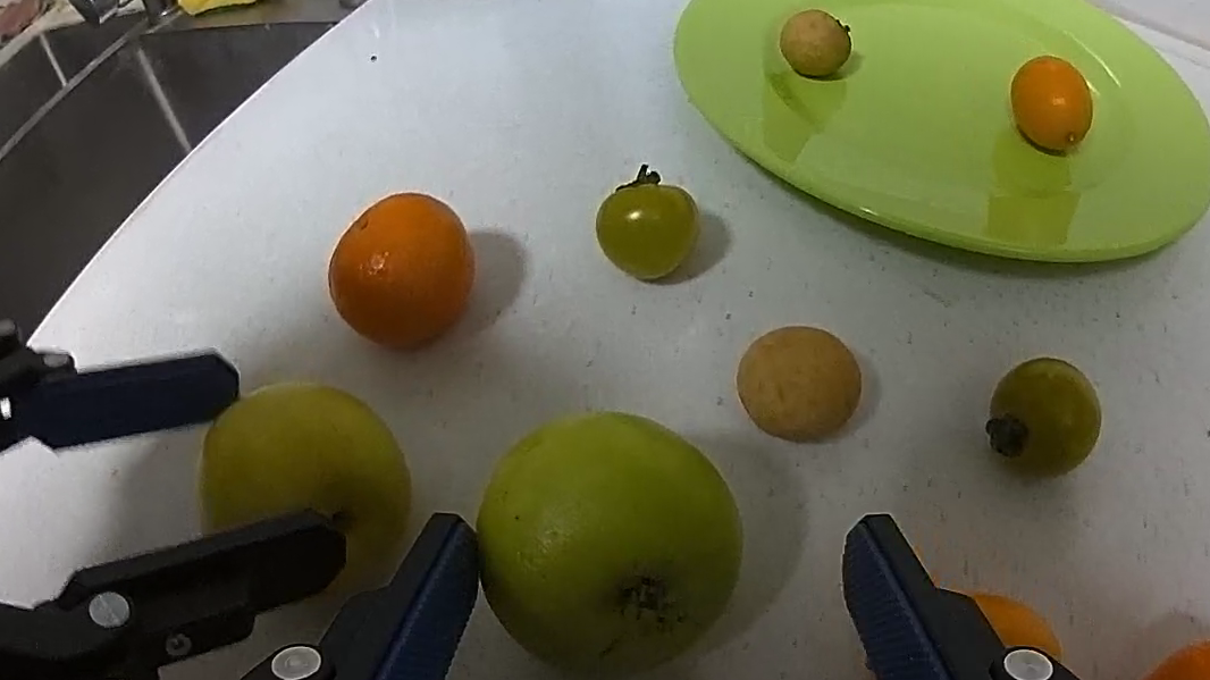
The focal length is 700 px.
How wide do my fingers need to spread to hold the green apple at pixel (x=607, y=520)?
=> 2 inches
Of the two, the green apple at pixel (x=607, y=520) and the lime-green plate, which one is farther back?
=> the lime-green plate
